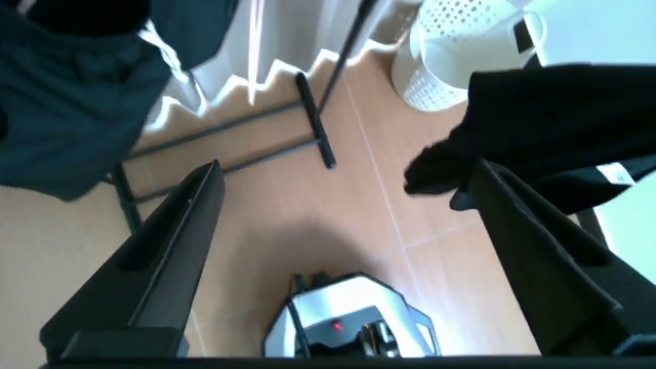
Pixel <420, 92> is at a depth of 1.3 m.
The photo places pixel <26, 296> at a depth of 1.1 m.
For pixel <318, 344> versus pixel <551, 58>, closer to the camera is pixel <318, 344>.
From where the picture was taken, pixel <438, 120> is about 1.4 m away.
